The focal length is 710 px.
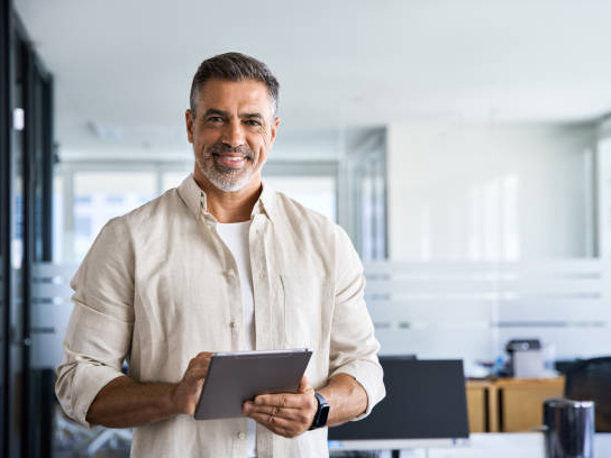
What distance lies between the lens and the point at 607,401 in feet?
10.8

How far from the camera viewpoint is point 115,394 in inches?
48.4

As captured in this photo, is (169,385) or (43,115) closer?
(169,385)

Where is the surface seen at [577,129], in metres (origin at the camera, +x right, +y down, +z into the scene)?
(1.98, -0.72, 5.16)

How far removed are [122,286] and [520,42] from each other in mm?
3397

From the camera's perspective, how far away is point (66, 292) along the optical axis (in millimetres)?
4055

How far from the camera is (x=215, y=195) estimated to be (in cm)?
143

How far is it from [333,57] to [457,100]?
1070 millimetres

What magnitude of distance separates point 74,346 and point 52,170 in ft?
11.4

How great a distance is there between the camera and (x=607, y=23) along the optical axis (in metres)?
3.77

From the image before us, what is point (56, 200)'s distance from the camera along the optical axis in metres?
4.44

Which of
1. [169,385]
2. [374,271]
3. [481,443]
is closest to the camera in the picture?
[169,385]

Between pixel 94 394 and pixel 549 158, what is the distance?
444cm

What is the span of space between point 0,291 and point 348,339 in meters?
2.27

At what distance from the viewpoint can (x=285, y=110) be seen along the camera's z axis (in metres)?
4.73

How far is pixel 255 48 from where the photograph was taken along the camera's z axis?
406cm

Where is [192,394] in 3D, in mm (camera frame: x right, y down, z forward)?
(-187, 274, 1176)

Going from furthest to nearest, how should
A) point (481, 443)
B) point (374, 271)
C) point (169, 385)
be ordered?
1. point (374, 271)
2. point (481, 443)
3. point (169, 385)

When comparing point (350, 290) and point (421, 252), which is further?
point (421, 252)

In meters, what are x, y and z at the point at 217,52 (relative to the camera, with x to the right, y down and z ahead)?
(-0.51, -1.02, 4.11)

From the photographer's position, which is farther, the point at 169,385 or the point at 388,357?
the point at 388,357

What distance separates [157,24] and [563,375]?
10.3 feet

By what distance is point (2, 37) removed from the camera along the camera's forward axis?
10.7ft
